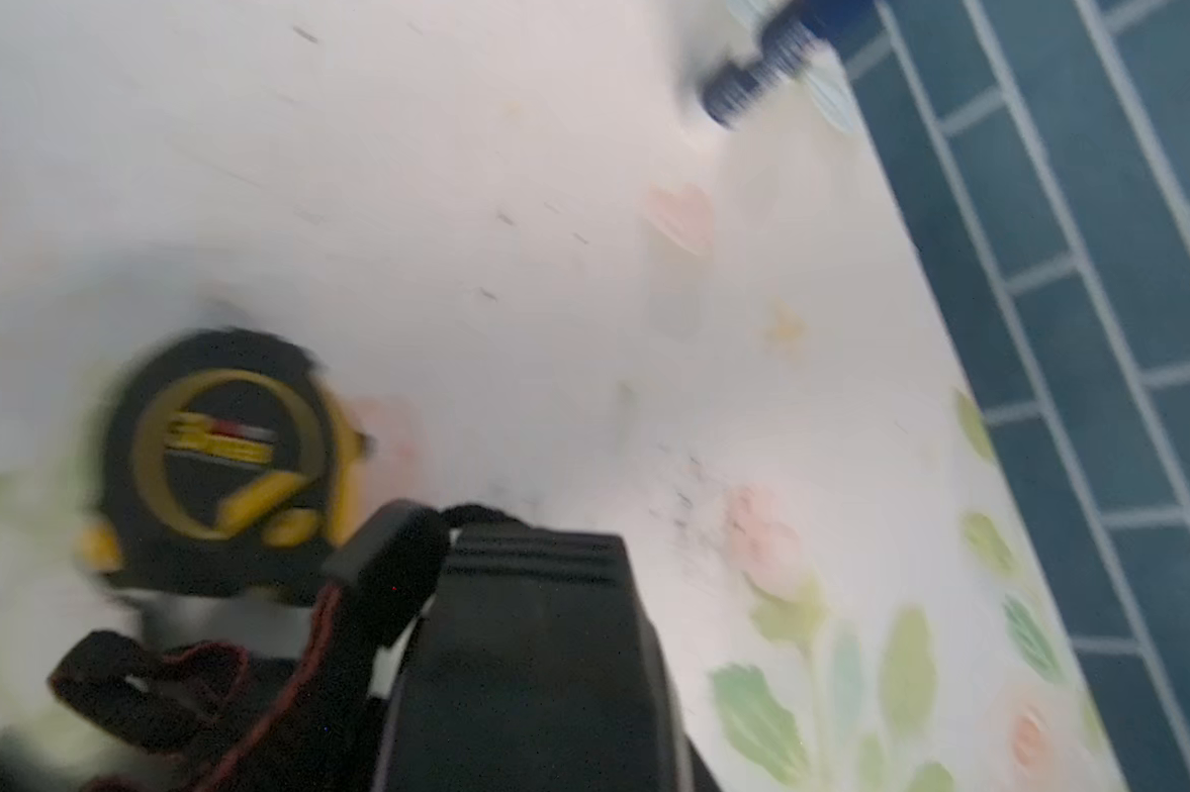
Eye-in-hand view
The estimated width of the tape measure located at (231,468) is 57 millimetres.
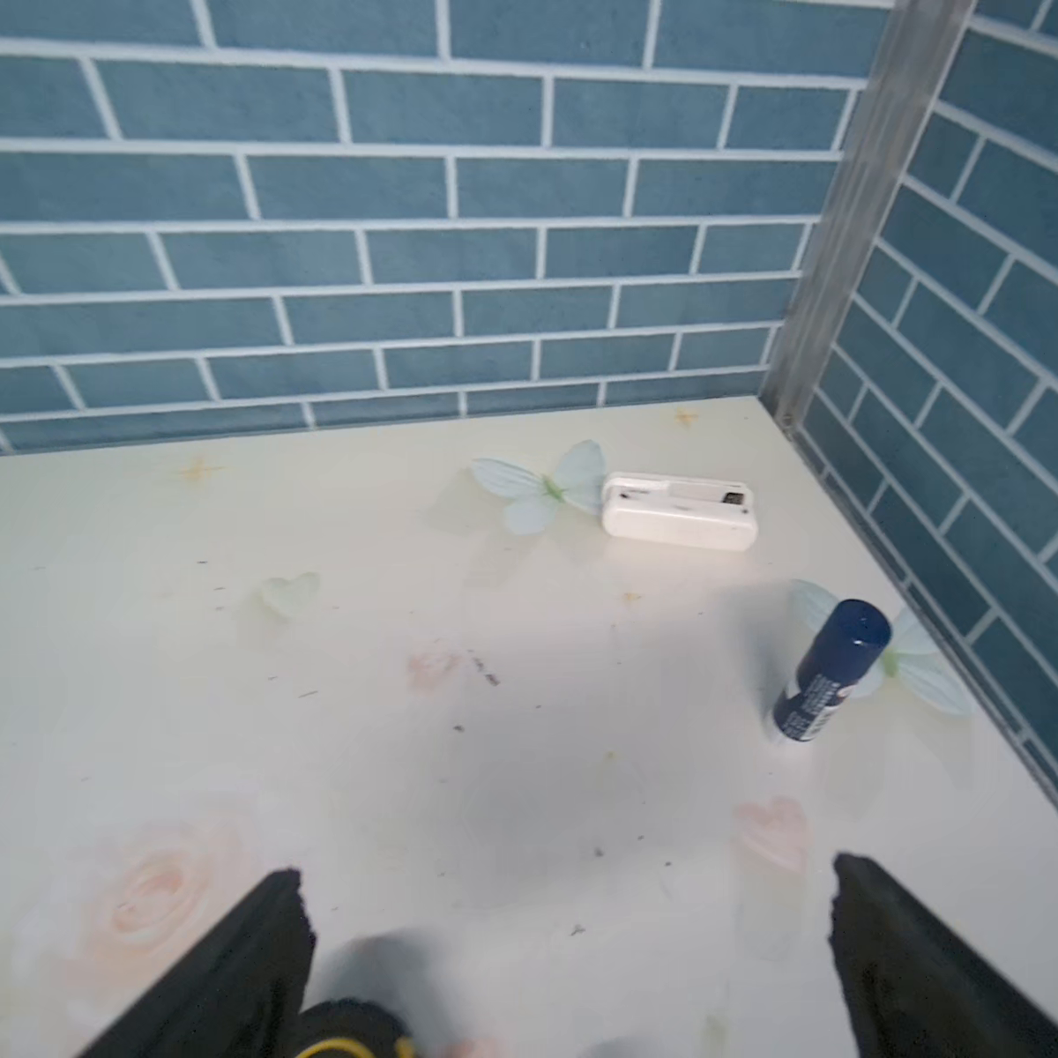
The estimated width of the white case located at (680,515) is 45 millimetres.
